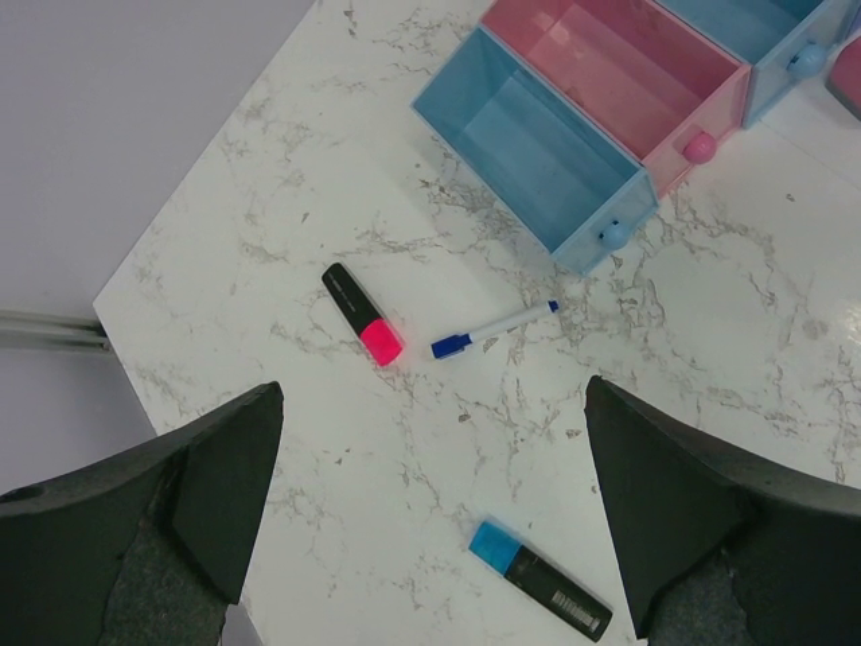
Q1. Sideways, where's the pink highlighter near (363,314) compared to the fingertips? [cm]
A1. 6.1 centimetres left

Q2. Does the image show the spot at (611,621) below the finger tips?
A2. yes

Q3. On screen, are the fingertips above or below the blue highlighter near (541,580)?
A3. above

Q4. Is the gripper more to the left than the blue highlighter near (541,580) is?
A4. yes

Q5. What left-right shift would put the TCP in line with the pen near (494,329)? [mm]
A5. 46 millimetres right

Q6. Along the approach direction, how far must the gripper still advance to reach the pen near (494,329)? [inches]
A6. about 7.0 inches

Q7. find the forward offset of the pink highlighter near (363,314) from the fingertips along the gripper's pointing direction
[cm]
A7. about 21.4 centimetres

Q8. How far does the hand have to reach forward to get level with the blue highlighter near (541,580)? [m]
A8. about 0.015 metres

